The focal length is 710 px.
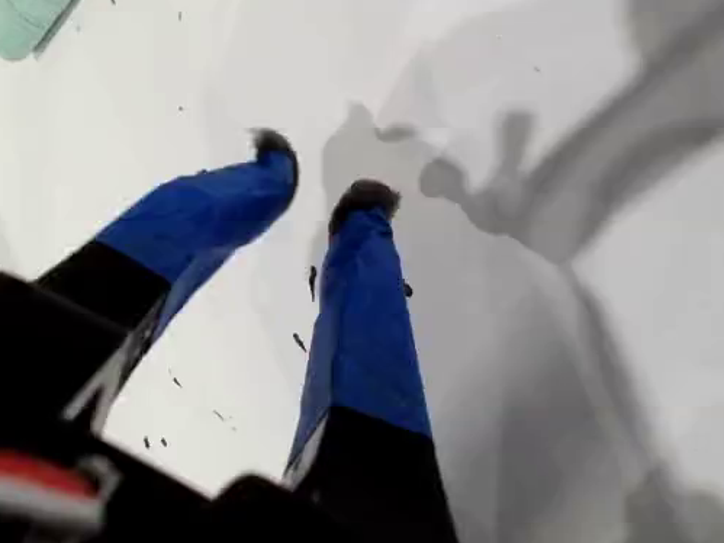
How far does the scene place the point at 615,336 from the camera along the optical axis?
0.543 ft

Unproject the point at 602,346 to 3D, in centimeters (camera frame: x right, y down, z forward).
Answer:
(5.5, 1.7, 16.7)

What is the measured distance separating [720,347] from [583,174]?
0.046 metres

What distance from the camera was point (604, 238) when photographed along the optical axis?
0.534 ft

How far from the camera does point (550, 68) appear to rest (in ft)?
0.531

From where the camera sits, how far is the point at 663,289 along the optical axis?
0.518 feet

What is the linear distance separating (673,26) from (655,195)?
0.034 metres

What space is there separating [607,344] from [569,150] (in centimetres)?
4.5

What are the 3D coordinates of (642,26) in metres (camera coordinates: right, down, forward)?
(0.058, -0.051, 0.151)

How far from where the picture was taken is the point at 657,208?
0.511 ft

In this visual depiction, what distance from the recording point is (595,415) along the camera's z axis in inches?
6.73

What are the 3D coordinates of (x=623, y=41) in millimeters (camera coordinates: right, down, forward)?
(55, -49, 153)

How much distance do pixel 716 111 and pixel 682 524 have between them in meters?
0.091

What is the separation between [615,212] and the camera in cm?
16.0

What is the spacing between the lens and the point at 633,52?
152 mm

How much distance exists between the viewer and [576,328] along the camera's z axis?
0.170 m
